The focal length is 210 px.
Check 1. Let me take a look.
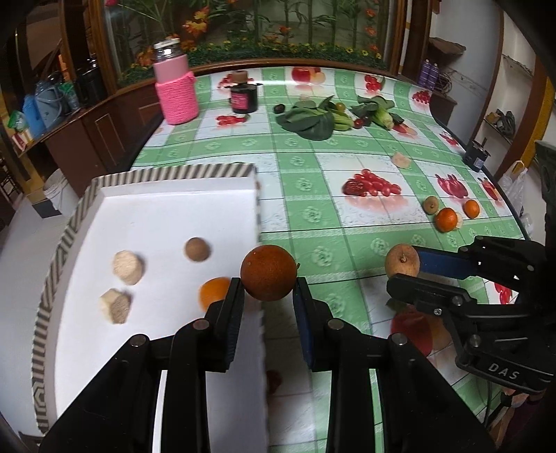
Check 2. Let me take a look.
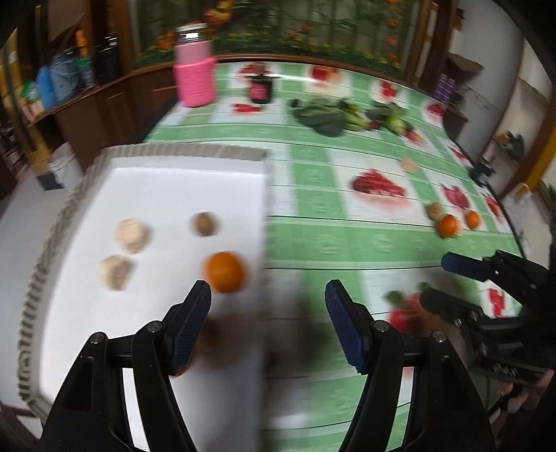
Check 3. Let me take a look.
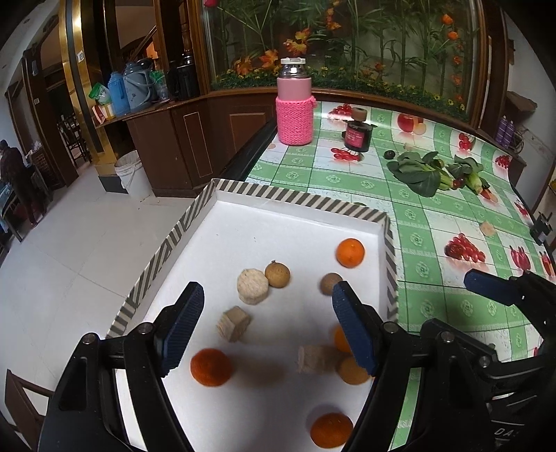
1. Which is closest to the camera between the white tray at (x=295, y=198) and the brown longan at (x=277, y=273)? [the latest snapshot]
the brown longan
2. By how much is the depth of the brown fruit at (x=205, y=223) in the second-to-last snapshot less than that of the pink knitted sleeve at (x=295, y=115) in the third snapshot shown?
18.8 centimetres
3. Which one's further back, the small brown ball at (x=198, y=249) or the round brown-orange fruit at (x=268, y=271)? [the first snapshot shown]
the small brown ball
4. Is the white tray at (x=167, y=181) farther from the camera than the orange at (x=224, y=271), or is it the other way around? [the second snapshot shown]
the white tray
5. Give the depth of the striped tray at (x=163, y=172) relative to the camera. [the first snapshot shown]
around 22.5 centimetres
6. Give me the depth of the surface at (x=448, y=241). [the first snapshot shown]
around 20.7 centimetres
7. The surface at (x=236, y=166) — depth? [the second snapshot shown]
around 24.5 centimetres
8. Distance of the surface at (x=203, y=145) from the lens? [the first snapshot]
around 32.1 centimetres
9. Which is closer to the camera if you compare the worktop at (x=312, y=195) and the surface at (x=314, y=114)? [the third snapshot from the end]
the worktop at (x=312, y=195)
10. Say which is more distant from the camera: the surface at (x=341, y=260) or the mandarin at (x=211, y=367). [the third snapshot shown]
the surface at (x=341, y=260)
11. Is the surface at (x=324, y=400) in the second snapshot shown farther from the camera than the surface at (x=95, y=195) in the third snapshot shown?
no
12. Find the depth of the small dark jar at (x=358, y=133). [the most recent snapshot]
around 37.7 centimetres
